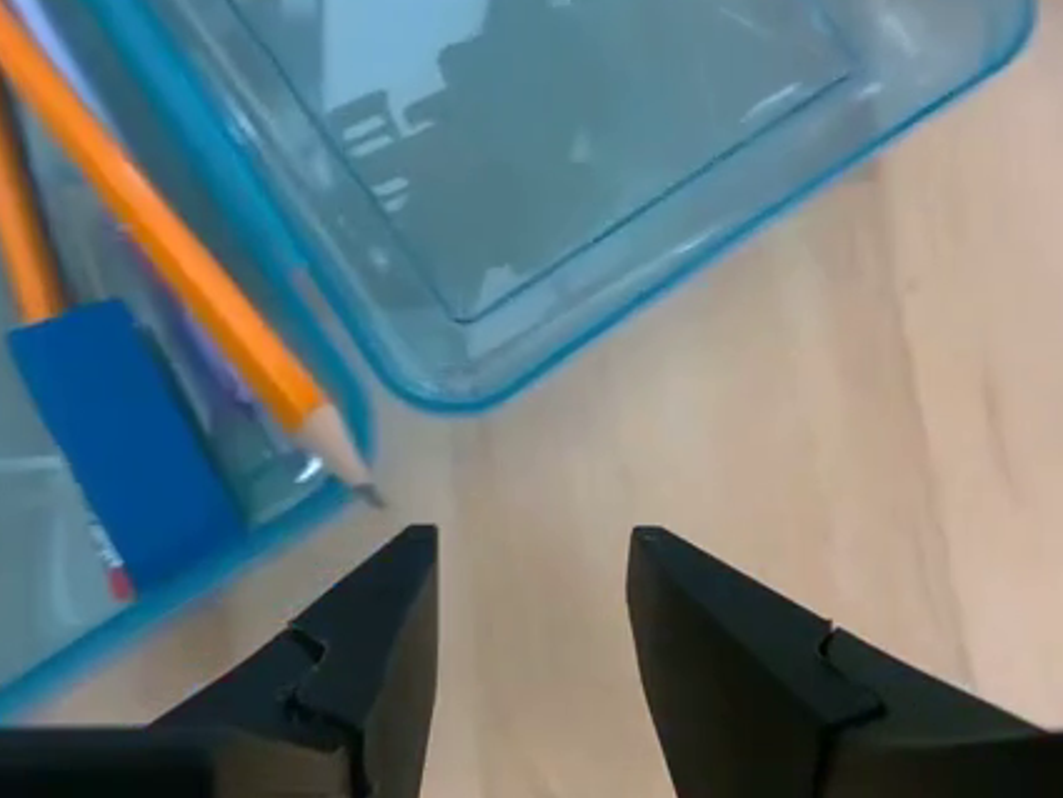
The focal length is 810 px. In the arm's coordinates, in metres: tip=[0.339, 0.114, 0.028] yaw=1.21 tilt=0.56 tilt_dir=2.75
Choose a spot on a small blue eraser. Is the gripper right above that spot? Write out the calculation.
Small blue eraser: at (123, 451)
Where the gripper would land: (518, 563)
Gap right in the image: about -0.066 m
Gap up in the image: about 0.017 m
Image right, in the arm's axes = (cos(yaw), sin(yaw)) = (cos(1.21), sin(1.21)) = (0.353, 0.936)
Image up, in the arm's axes = (-sin(yaw), cos(yaw)) = (-0.936, 0.353)
Move = gap right * image right + gap up * image up = -0.066 * (0.353, 0.936) + 0.017 * (-0.936, 0.353) = (-0.039, -0.056) m
Goal = tip + move = (0.339, 0.114) + (-0.039, -0.056) = (0.300, 0.058) m
Length of the move = sqrt((-0.039)^2 + (-0.056)^2) = 0.068 m
Lined up (within 0.02 m)? 0.068 >= 0.02, so no
